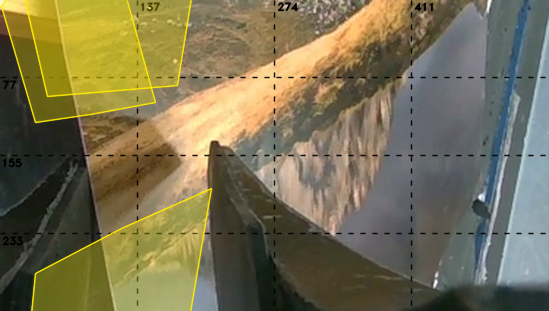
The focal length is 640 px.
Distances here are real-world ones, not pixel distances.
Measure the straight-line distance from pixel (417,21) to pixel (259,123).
11.9 cm
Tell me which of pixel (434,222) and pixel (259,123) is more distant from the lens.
pixel (434,222)
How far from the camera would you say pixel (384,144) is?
27.1 cm
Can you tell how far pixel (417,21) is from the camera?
27.7 cm
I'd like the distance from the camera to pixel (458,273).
42.5 cm
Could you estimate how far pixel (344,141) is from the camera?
23.9 cm
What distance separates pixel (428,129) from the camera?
32.0 cm
